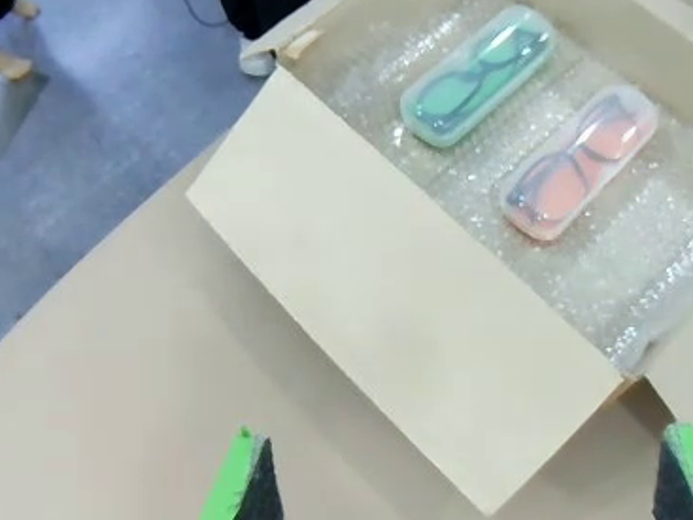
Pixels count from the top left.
Give me the range from the camera to the mint green case at <480, 80>.
[a] 22.3 inches
[b] 14.1 inches
[c] 8.9 inches
[d] 5.6 inches
a
How far is the pink case at <578, 163> from where the picture was taken?
[a] 43.0 inches
[b] 21.0 inches
b
Judging by depth only, is the cardboard box at <403, 303> nearer to the viewer than pixel <163, 52>?
[a] Yes
[b] No
a
Pick the nearer of pixel <282, 241> and pixel <59, 40>.
[a] pixel <282, 241>
[b] pixel <59, 40>
a
Which is closest to the camera between pixel <656, 450> and pixel <150, 137>?
[a] pixel <656, 450>
[b] pixel <150, 137>
a
Taking 18 inches as the threshold, is pixel <493, 157> beyond it from the camera?
[a] Yes
[b] No
a
Let me know whether pixel <82, 280> is farther from the camera than 10 inches.
[a] No
[b] Yes
b
